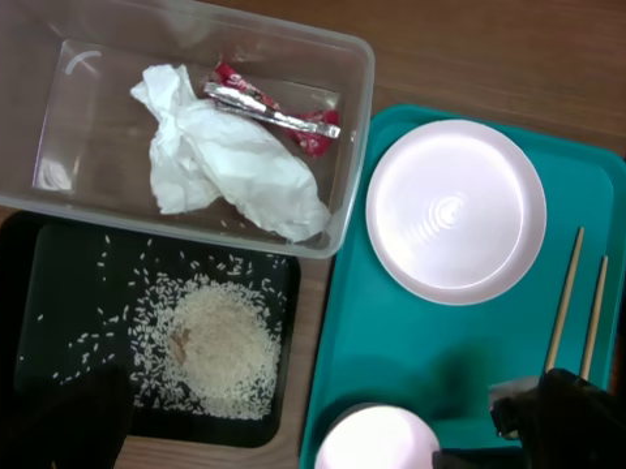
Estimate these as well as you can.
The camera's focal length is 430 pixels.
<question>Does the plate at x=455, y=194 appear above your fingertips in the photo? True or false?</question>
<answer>True.</answer>
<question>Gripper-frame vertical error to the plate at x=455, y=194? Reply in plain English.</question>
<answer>The up/down move of the end effector in its own frame that lines it up with the plate at x=455, y=194 is 0.085 metres down.</answer>
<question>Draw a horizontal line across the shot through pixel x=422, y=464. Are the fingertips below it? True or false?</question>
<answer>False.</answer>
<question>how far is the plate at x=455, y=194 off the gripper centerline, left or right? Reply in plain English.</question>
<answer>Estimate: 0.123 metres right.</answer>
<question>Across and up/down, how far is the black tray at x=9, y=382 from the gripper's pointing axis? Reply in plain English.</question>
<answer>Move the gripper 0.312 metres left and 0.228 metres down.</answer>
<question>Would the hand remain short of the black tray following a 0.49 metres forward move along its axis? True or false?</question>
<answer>false</answer>
